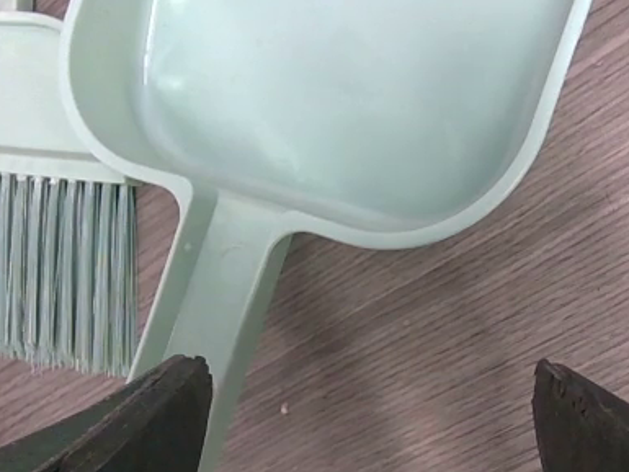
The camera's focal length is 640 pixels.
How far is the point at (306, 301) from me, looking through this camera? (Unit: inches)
7.6 inches
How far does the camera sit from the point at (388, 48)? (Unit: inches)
7.3 inches
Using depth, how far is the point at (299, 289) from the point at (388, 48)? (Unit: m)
0.074 meters
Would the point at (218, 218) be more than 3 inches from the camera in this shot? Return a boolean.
true
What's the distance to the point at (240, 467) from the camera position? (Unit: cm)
19.9 centimeters
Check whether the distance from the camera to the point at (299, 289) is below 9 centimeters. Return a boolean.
false
